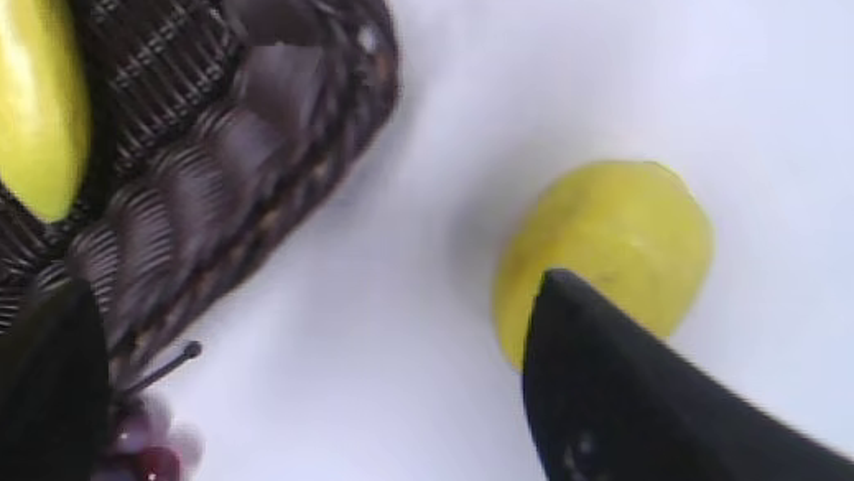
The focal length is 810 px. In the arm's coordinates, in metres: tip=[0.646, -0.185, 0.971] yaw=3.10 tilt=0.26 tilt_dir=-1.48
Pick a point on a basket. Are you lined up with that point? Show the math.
Basket: at (245, 56)
Going straight down, the gripper lands at: (328, 220)
Gap right in the image: about -0.027 m
Gap up in the image: about 0.039 m
Image right, in the arm's axes = (cos(yaw), sin(yaw)) = (cos(3.10), sin(3.10)) = (-0.999, 0.042)
Image up, in the arm's axes = (-sin(yaw), cos(yaw)) = (-0.042, -0.999)
Move = gap right * image right + gap up * image up = -0.027 * (-0.999, 0.042) + 0.039 * (-0.042, -0.999) = (0.025, -0.040) m
New position = tip + move = (0.646, -0.185) + (0.025, -0.040) = (0.671, -0.225) m
Length of the move = sqrt(0.025^2 + (-0.040)^2) = 0.047 m
Lined up (within 0.02 m)? 0.047 >= 0.02, so no
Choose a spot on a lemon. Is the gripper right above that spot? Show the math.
Lemon: at (609, 241)
Going straight down, the gripper lands at: (328, 220)
Gap right in the image: about 0.085 m
Gap up in the image: about -0.015 m
Image right, in the arm's axes = (cos(yaw), sin(yaw)) = (cos(3.10), sin(3.10)) = (-0.999, 0.042)
Image up, in the arm's axes = (-sin(yaw), cos(yaw)) = (-0.042, -0.999)
Move = gap right * image right + gap up * image up = 0.085 * (-0.999, 0.042) + (-0.015) * (-0.042, -0.999) = (-0.084, 0.019) m
New position = tip + move = (0.646, -0.185) + (-0.084, 0.019) = (0.562, -0.166) m
Length of the move = sqrt((-0.084)^2 + 0.019^2) = 0.086 m
Lined up (within 0.02 m)? 0.086 >= 0.02, so no
